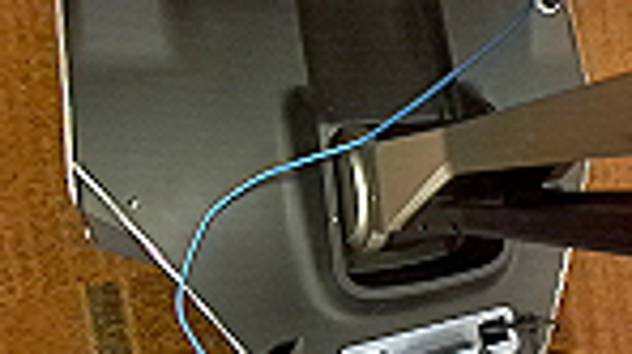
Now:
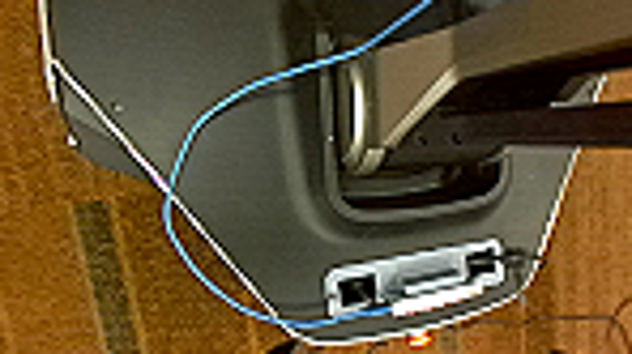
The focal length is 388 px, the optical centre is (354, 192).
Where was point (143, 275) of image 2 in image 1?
out of view
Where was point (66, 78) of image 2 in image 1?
[87, 181]
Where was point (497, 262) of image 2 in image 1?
[510, 330]
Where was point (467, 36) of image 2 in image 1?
[458, 138]
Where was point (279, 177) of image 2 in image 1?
[287, 259]
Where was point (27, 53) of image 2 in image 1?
[48, 146]
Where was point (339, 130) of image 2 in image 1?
[344, 212]
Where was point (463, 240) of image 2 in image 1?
[473, 310]
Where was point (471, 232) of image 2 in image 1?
[481, 300]
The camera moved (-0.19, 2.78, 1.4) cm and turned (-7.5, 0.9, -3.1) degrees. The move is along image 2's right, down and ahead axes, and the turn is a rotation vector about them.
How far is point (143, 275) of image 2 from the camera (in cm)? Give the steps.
Match in image 1: out of view, so can't triangulate
Depth by eye ≈ 66.3 cm
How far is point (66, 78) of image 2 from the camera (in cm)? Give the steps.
Match in image 1: (87, 181)
Lens distortion: small
Without the rotation = (87, 181) rotated by (7.5, -0.9, 3.1) degrees = (76, 114)
Parallax in y = 114 - 78 = 36 px
Pixels from centre = 114 - 192 = -78 px
Depth = (focal length * move down - pixels from centre * move ahead) / parallax = (388 * 2.78 - (-78) * 1.4) / 36 = (1078.64 - (-109.2)) / 36 = 1187.84 / 36 = 33.0 cm
